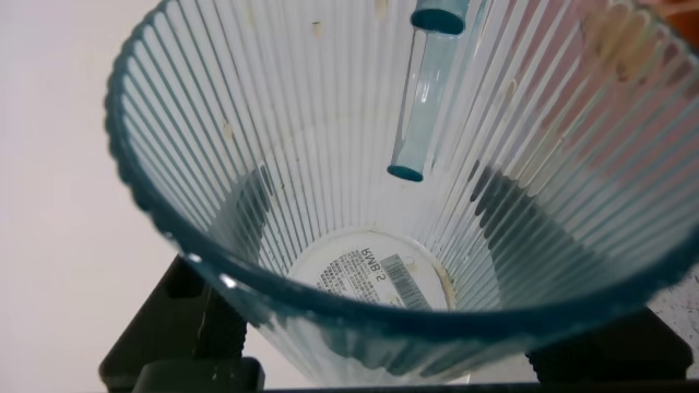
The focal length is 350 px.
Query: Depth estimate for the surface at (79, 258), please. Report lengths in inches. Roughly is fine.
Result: 12 inches.
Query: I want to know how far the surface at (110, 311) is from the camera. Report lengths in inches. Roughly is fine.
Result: 12 inches.
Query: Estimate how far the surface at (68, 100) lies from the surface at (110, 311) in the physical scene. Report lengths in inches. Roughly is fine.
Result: 8 inches.
